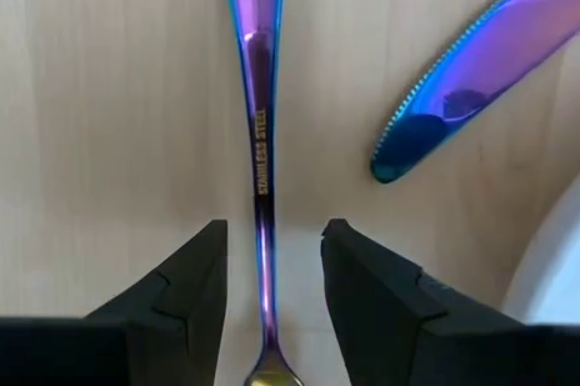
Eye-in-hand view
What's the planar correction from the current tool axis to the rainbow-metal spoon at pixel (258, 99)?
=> 0.5cm to the left, 3.4cm up.
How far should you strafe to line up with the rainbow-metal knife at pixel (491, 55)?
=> 5.5cm to the right.
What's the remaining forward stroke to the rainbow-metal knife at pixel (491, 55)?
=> 1.0cm.
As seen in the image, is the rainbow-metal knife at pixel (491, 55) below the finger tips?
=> No.
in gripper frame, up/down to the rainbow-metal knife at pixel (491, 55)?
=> 4.5cm up.
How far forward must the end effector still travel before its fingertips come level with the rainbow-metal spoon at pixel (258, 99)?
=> 0.8cm.
